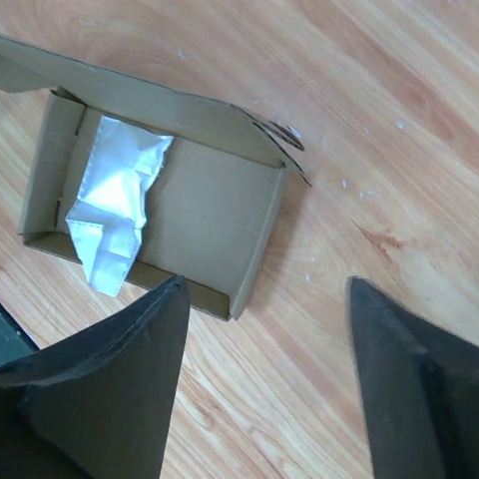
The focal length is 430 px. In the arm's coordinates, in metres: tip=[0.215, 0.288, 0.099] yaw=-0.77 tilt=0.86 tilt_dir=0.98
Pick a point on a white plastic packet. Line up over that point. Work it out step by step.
White plastic packet: pixel (106, 217)
Going straight down, the gripper lands at: (292, 264)
Error right in the image ≈ -0.099 m
Error up in the image ≈ 0.026 m
Image right, in the arm's axes = (cos(yaw), sin(yaw)) = (cos(-0.77), sin(-0.77)) = (0.718, -0.696)
Image up, in the arm's axes = (-sin(yaw), cos(yaw)) = (0.696, 0.718)
Move = error right × image right + error up × image up = -0.099 × (0.718, -0.696) + 0.026 × (0.696, 0.718) = (-0.053, 0.088) m
Goal = tip + move = (0.215, 0.288) + (-0.053, 0.088) = (0.162, 0.376) m
Length of the move = √((-0.053)² + 0.088²) = 0.103 m
Lined up already (within 0.02 m)? 0.103 ≥ 0.02, so no
